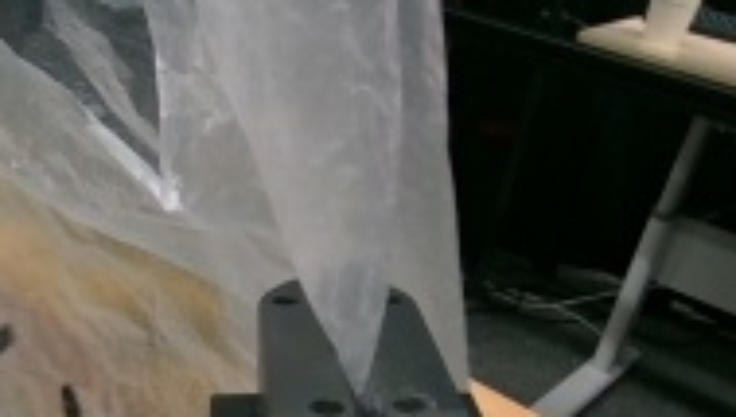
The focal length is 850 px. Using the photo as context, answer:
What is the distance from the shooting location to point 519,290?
208.9cm

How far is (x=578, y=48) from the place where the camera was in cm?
114.3

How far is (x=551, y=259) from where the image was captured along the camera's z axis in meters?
2.165

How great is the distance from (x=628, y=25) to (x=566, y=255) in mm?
877

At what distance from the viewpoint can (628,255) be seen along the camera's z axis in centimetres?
209.2

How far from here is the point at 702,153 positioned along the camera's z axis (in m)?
1.649

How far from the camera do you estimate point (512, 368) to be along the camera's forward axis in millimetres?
1834

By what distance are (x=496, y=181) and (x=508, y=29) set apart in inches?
33.51

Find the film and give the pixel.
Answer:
(21, 204)

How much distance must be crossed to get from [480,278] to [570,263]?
245 millimetres

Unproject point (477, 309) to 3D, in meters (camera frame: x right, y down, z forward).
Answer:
(0.252, 0.242, 2.039)

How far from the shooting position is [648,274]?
1.736 metres

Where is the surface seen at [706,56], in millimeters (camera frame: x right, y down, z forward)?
(455, -203, 1240)

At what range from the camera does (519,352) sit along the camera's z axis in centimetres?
189.4

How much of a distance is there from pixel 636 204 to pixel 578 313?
28.3cm
